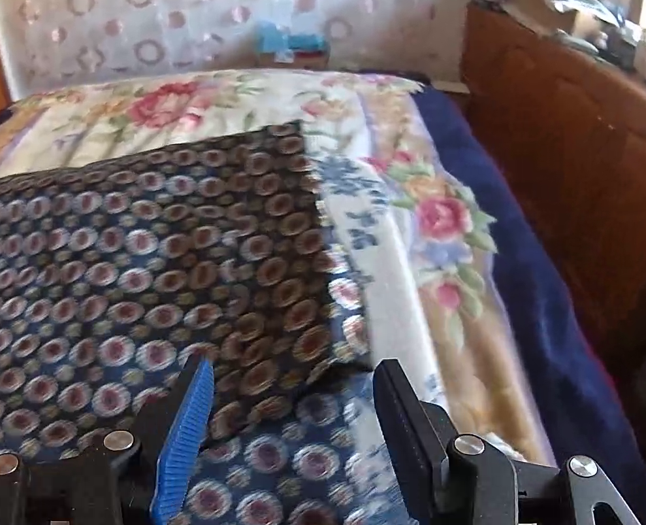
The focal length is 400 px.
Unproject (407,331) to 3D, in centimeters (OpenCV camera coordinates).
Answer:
(4.0, 3.2, 18.4)

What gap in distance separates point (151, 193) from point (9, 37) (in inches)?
90.29

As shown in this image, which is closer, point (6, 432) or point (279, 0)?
point (6, 432)

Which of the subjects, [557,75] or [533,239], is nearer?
[533,239]

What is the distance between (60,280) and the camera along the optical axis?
18.5 centimetres

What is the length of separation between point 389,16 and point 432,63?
0.34 m

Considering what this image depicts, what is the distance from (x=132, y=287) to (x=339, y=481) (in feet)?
0.44

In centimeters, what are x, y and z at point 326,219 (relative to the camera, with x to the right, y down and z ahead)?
(0.2, -2.1, 19.8)

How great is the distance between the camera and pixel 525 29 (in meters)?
1.21

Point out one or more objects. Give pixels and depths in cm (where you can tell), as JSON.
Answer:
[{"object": "cluttered wooden cabinet", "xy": [629, 141], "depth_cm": 82.1}, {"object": "floral bedspread", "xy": [407, 219]}]

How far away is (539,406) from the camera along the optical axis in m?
0.42

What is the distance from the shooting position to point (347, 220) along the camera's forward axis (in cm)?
24.1

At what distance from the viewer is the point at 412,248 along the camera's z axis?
0.64m

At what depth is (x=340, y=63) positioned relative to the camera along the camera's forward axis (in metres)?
1.80

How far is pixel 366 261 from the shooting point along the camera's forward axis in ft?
0.71

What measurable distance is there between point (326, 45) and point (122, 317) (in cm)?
180.4

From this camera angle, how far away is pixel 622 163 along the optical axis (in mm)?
863
